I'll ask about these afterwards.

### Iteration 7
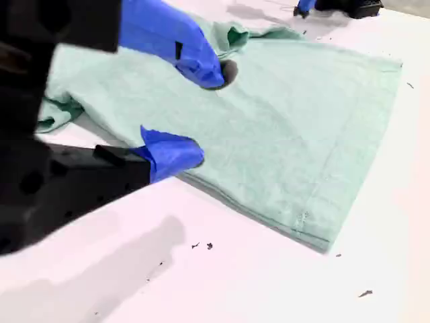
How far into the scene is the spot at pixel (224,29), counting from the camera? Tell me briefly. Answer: Close to 300 mm.
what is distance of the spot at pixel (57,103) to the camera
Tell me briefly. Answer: Looks like 228 mm.
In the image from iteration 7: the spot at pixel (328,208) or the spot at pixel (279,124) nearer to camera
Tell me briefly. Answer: It looks like the spot at pixel (328,208) is nearer.

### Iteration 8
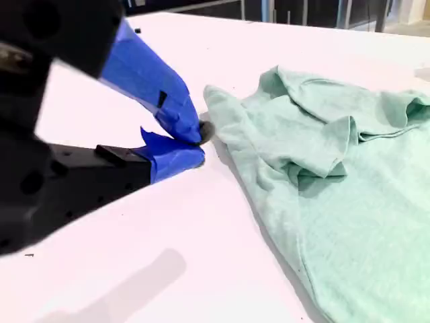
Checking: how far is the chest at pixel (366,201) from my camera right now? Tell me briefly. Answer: I'd estimate 175 mm.
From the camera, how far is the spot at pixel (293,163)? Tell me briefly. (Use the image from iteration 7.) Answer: Roughly 202 mm.
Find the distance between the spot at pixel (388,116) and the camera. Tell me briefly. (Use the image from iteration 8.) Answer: It's 243 mm away.
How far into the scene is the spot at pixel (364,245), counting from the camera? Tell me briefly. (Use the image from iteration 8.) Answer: Its depth is about 152 mm.
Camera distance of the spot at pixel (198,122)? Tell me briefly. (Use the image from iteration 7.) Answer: It's 224 mm away.
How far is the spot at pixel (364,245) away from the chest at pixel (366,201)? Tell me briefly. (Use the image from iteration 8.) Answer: Around 35 mm, point to point.
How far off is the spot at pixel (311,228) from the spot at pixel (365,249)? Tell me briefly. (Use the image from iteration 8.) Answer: 31 mm
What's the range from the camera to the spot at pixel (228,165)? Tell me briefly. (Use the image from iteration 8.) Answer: It's roughly 232 mm from the lens.
